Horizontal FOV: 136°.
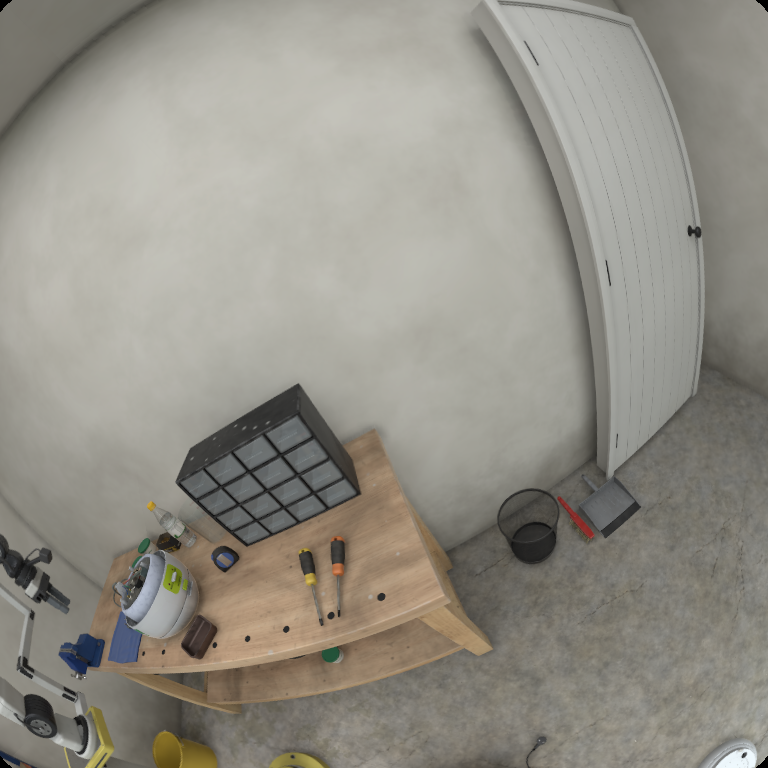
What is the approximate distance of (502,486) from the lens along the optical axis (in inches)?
52.88

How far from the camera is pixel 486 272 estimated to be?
0.92 meters

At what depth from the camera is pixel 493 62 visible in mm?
624

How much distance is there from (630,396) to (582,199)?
871mm

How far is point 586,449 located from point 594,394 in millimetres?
336

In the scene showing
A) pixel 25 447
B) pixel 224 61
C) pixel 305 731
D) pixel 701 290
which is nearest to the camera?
pixel 224 61

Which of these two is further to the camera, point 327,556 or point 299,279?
point 299,279

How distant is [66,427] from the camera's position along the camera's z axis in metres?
0.77

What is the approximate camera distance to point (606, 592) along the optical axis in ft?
2.94

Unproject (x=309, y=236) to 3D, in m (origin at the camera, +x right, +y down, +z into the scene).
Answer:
(-0.196, -0.388, 0.772)

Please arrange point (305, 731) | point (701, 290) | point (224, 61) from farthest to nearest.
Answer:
point (701, 290) → point (305, 731) → point (224, 61)

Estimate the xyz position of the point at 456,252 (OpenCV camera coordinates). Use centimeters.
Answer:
(21.3, -38.7, 87.9)

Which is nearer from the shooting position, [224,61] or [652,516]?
[224,61]

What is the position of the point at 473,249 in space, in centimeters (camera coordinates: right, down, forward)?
(26.9, -40.4, 88.6)

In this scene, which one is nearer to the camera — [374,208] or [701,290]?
[374,208]

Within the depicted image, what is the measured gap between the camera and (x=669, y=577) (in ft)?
2.52

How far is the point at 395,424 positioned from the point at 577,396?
2.737 feet

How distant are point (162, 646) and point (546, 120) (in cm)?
190.7

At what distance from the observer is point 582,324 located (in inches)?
43.10

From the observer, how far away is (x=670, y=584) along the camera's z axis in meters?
0.74

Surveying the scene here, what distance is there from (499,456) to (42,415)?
1.85 m

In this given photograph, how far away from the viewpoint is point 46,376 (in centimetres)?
68.0

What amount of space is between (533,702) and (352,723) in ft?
2.49
